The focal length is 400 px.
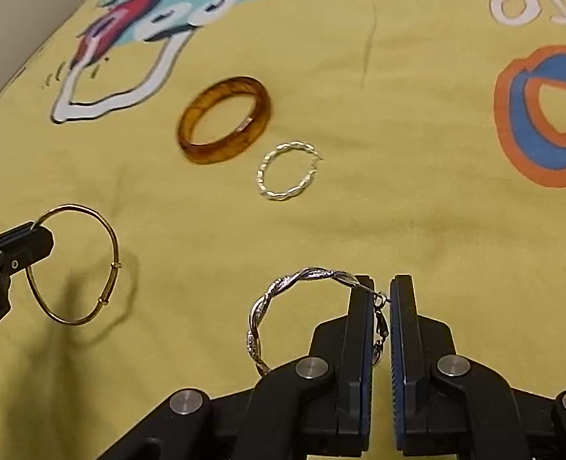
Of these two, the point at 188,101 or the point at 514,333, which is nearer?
the point at 514,333

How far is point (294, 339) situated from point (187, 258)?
0.086m

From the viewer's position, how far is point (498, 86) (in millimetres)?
211

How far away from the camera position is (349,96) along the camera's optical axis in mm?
249

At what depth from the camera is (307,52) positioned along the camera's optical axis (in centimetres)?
29.4

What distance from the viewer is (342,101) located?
9.81 inches

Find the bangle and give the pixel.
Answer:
(110, 254)

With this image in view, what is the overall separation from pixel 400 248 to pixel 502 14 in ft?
0.715

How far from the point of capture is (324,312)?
0.183m

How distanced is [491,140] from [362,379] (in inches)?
6.68

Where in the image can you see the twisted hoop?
[306, 281]

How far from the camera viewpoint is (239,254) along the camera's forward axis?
220 millimetres

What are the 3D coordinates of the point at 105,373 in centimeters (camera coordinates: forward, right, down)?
(21.6, -11.0, 8.6)

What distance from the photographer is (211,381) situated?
18.8cm

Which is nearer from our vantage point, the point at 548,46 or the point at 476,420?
the point at 476,420

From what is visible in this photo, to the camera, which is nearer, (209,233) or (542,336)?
(542,336)

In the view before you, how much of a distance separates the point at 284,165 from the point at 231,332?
0.102m

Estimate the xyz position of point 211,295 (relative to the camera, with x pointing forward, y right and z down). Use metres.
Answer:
(0.214, -0.039, 0.035)

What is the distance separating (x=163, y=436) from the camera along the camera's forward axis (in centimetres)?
6.5
